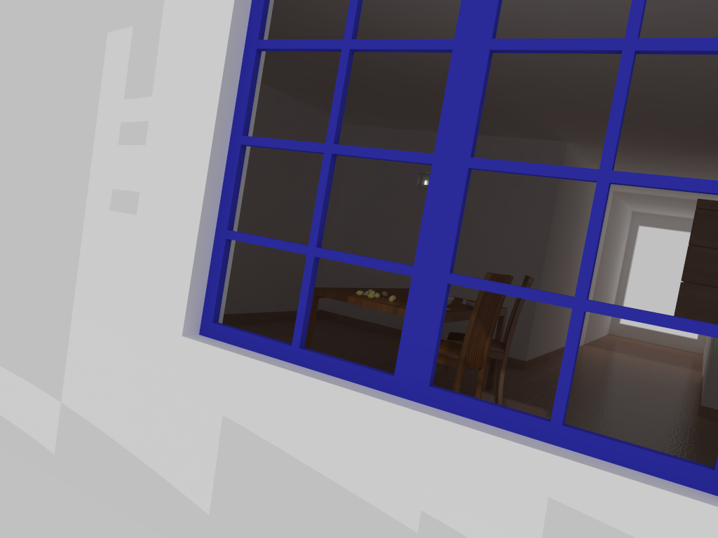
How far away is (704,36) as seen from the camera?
10.7ft

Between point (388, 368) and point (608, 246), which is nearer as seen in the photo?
point (388, 368)

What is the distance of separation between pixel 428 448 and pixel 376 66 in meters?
3.88

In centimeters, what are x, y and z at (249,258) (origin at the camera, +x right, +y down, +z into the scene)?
(-117, -11, 665)

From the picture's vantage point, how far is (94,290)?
242 cm

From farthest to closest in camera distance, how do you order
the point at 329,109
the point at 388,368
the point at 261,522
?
the point at 329,109 → the point at 388,368 → the point at 261,522

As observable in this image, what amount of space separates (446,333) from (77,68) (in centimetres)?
540

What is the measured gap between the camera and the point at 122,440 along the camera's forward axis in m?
2.32

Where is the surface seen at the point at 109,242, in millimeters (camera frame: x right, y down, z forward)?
(-956, -101, 2385)

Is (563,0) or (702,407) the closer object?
(563,0)

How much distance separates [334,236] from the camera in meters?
8.00

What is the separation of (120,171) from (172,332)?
2.18 ft

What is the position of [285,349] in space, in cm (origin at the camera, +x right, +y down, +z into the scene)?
(-25, 27, 207)

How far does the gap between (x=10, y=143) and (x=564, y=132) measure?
198 inches

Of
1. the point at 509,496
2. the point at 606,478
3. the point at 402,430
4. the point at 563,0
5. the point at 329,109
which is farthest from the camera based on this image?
the point at 329,109

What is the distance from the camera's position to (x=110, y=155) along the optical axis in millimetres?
2400

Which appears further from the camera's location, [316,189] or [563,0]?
[316,189]

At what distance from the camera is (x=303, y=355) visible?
203cm

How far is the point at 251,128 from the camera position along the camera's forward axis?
230 centimetres

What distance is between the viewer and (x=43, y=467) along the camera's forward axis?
2.54 metres

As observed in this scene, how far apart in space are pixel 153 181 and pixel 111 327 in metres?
0.58

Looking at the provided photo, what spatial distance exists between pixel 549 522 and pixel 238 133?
5.15 ft

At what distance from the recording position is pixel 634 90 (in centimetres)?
443
